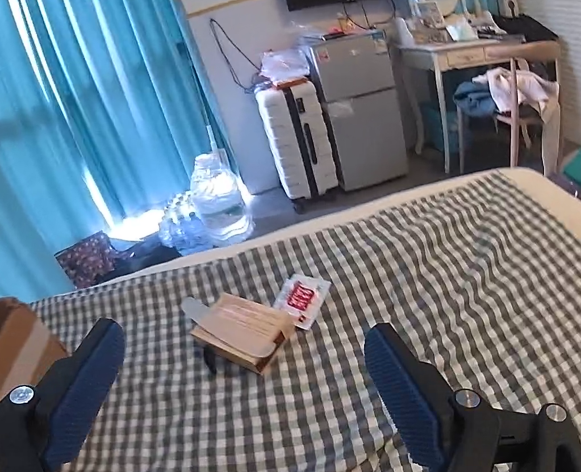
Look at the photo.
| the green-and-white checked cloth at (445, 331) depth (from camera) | 33.5 cm |
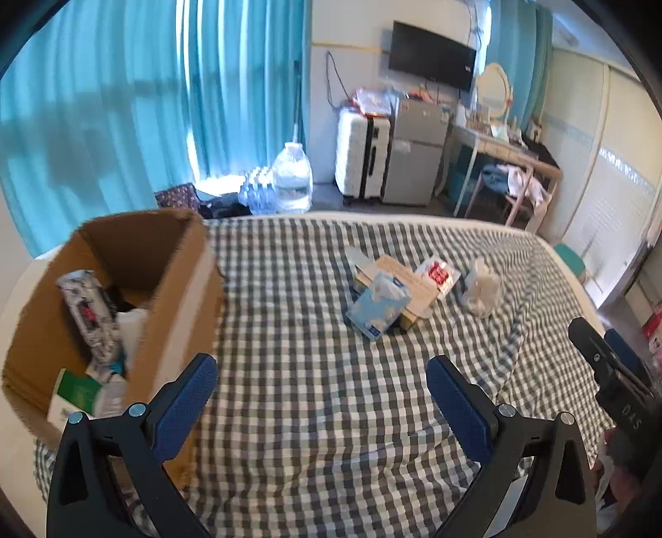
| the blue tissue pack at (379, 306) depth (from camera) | 30.0 cm |
